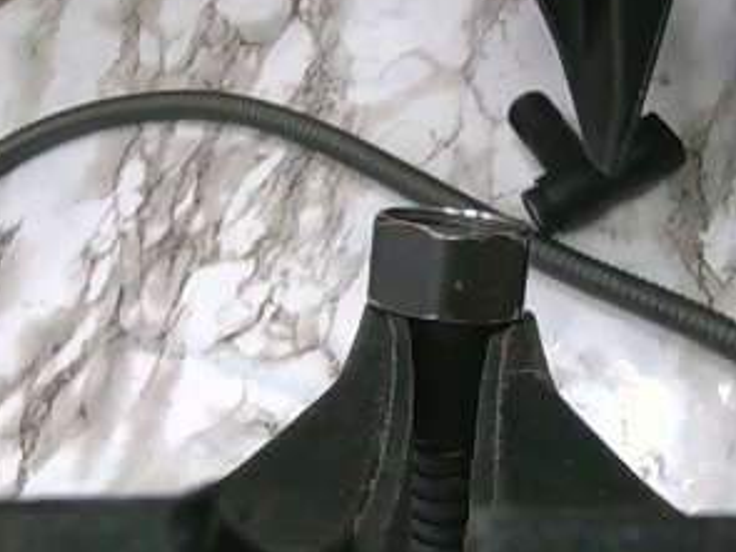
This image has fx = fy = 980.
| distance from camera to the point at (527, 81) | 17 inches. |
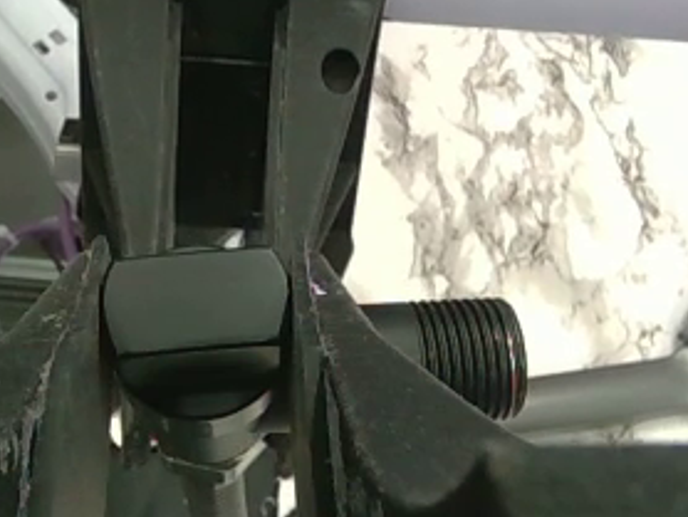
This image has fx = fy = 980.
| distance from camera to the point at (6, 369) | 4 inches. |
